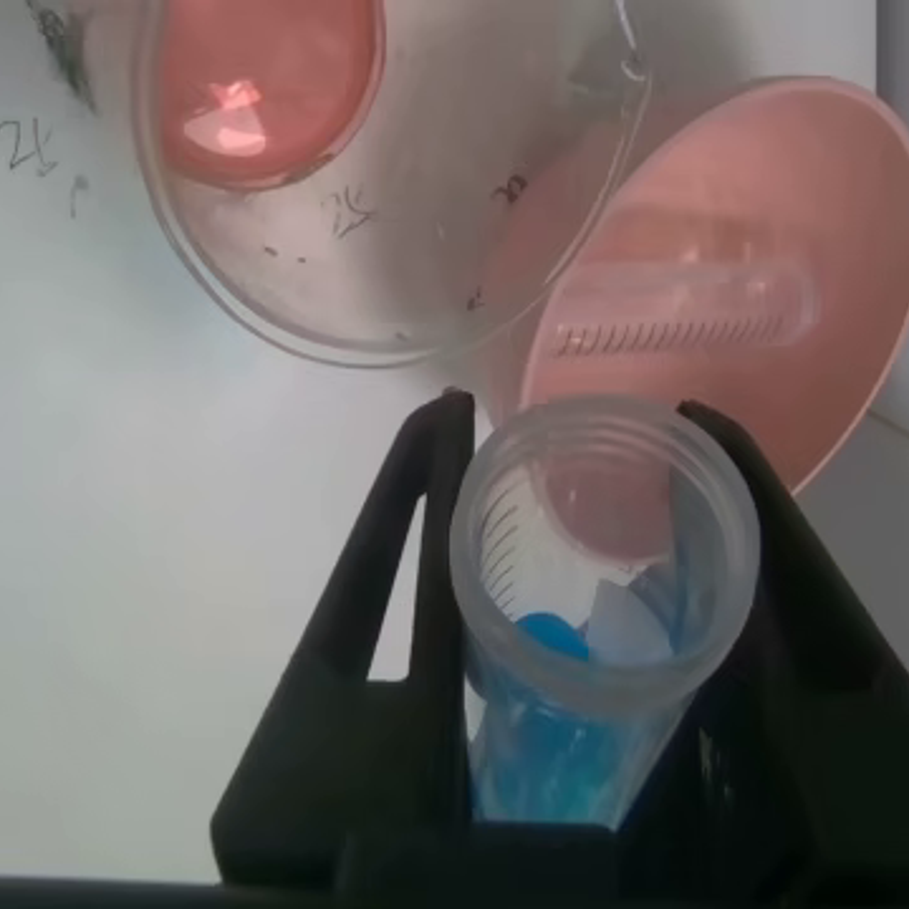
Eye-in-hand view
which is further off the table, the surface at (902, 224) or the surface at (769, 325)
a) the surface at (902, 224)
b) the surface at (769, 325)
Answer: a)
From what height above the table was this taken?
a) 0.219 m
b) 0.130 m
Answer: a)
